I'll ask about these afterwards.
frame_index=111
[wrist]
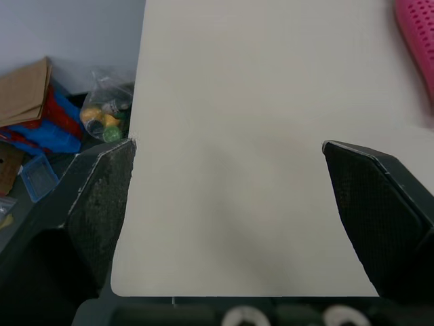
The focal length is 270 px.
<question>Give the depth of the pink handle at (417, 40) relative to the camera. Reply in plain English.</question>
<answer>The depth is 0.184 metres.</answer>
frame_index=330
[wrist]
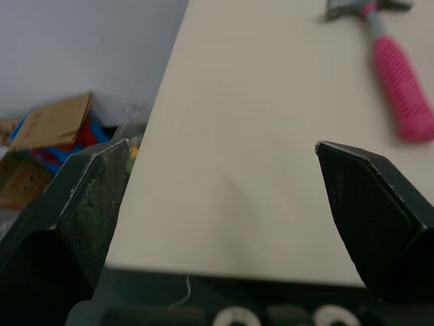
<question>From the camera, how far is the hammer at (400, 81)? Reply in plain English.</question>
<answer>Around 0.198 metres.</answer>
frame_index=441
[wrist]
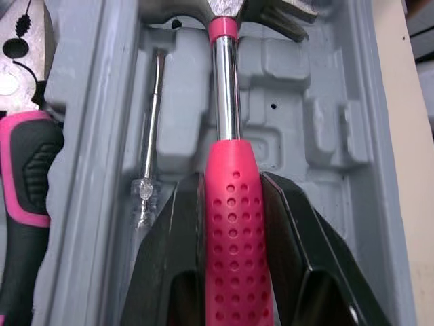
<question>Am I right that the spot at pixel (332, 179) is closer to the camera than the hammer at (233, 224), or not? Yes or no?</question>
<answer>no</answer>
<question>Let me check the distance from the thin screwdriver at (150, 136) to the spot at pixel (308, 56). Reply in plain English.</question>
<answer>Roughly 0.091 metres.</answer>
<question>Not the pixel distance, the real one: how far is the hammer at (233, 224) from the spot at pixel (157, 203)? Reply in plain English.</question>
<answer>0.041 metres</answer>
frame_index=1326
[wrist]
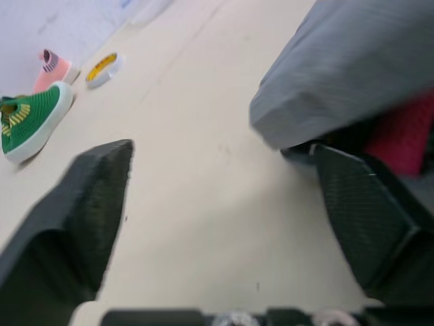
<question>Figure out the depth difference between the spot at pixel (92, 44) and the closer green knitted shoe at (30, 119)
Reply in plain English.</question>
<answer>It's 0.285 metres deeper.</answer>
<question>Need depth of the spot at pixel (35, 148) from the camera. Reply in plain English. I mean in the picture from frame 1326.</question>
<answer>It's roughly 0.412 metres from the lens.</answer>
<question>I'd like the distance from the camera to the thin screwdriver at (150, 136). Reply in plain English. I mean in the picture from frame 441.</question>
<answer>Looks like 0.109 metres.</answer>
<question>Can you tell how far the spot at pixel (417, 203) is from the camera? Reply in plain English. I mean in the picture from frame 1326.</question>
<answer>The camera is 0.062 metres from the spot at pixel (417, 203).</answer>
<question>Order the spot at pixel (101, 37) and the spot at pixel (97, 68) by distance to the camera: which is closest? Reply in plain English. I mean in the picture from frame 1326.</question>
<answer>The spot at pixel (97, 68), I think.</answer>
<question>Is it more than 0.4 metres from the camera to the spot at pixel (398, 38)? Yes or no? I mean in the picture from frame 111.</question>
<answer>no</answer>
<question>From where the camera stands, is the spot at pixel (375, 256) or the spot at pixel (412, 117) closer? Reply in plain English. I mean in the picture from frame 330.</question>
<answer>The closer one is the spot at pixel (375, 256).</answer>
